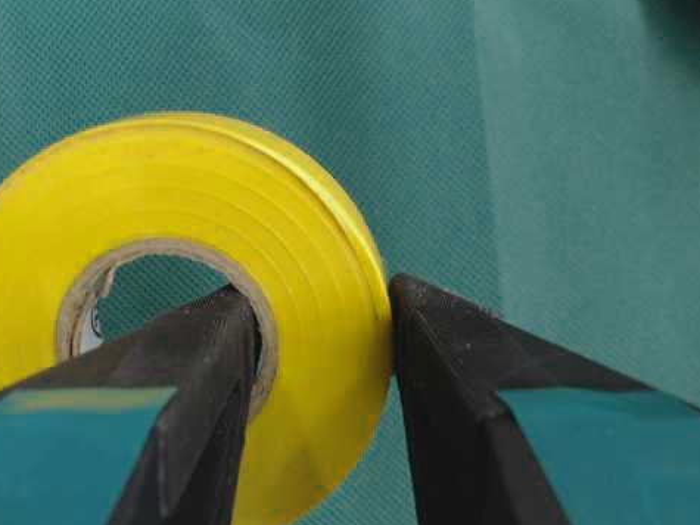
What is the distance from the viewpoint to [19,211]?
0.455ft

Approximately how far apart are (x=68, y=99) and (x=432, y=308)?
12.0cm

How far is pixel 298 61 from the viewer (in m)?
0.218

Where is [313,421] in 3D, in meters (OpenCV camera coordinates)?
(-0.006, 0.025, 0.147)

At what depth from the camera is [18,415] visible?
9.3 cm

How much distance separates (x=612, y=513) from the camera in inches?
3.42

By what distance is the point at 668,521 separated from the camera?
8.6cm

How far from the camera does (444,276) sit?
0.713ft

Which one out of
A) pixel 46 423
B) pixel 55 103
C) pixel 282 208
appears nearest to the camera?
pixel 46 423

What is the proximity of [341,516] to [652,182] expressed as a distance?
105 mm

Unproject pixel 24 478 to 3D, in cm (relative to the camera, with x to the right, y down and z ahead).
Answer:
(-2.9, 1.9, 8.3)

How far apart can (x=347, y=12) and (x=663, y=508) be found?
0.157m

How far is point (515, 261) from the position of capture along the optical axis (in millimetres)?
218

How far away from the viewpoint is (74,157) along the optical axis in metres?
0.137

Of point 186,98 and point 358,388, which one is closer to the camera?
point 358,388

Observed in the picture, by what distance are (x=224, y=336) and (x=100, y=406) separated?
0.030 metres

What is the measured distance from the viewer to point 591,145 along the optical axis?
8.70 inches

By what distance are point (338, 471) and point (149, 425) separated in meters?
0.063

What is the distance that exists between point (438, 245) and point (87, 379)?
0.123 m

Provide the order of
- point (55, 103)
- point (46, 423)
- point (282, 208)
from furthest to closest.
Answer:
point (55, 103) > point (282, 208) > point (46, 423)

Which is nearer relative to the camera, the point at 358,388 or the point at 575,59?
the point at 358,388

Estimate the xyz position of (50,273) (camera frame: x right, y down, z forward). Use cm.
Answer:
(-4.6, 0.2, 14.1)

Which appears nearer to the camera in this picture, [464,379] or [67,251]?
[464,379]
